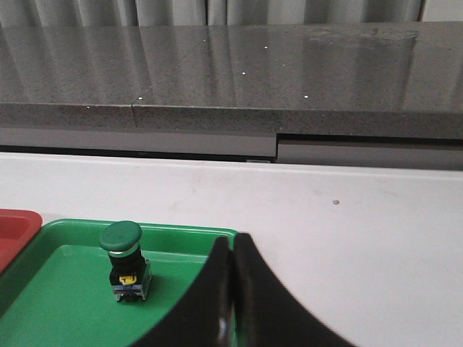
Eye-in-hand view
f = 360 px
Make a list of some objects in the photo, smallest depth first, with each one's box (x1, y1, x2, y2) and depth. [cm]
green tray: [0, 220, 237, 347]; 37.5 cm
red tray: [0, 209, 42, 273]; 43.8 cm

